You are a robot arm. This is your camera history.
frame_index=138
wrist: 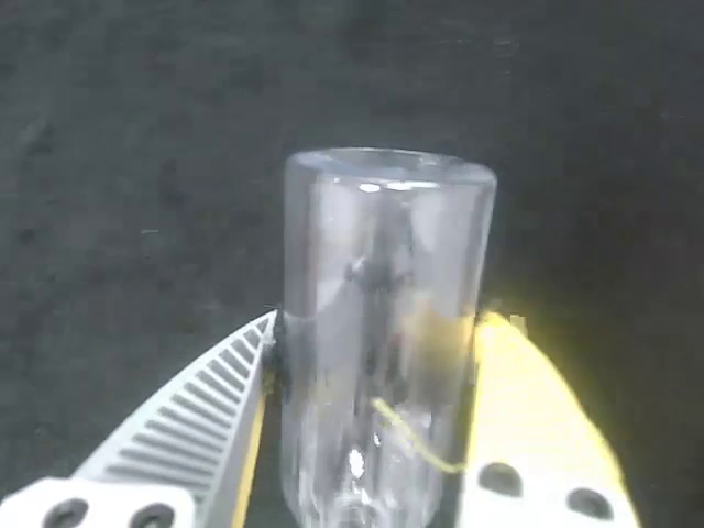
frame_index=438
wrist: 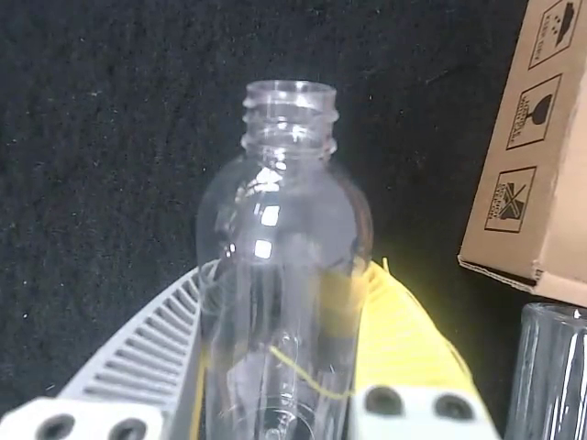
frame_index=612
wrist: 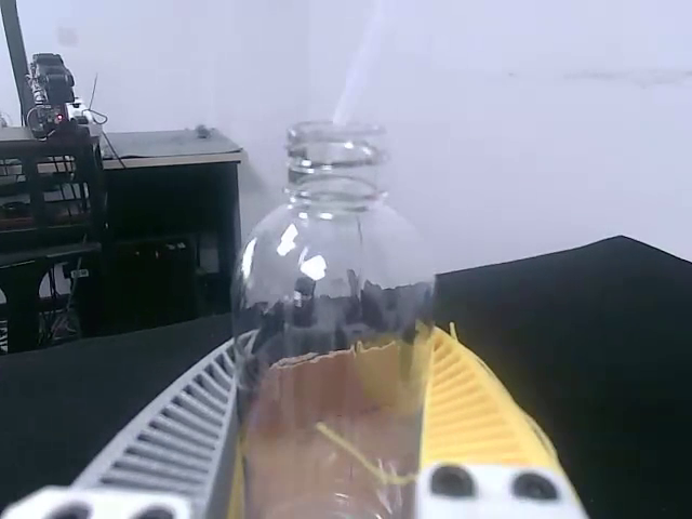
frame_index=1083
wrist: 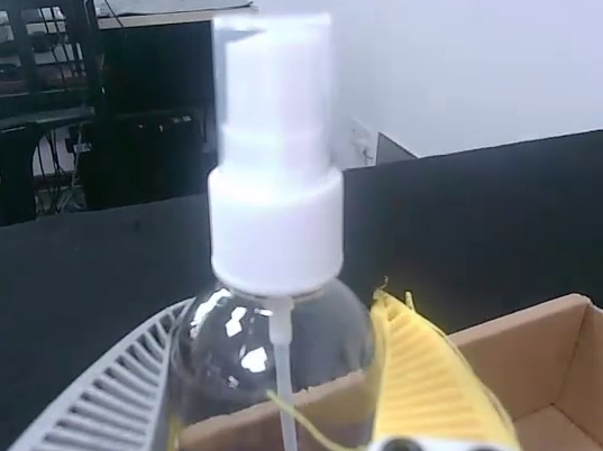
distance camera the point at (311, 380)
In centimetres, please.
9.6

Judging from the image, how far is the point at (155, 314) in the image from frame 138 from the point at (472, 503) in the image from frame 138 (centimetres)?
13.3

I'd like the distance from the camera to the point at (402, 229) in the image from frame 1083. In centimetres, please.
36.0

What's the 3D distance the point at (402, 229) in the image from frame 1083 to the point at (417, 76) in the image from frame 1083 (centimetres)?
94.8

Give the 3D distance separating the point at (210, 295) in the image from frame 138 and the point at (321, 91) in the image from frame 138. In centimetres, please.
8.1

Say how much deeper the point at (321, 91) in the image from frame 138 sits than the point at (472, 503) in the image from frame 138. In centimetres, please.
10.0

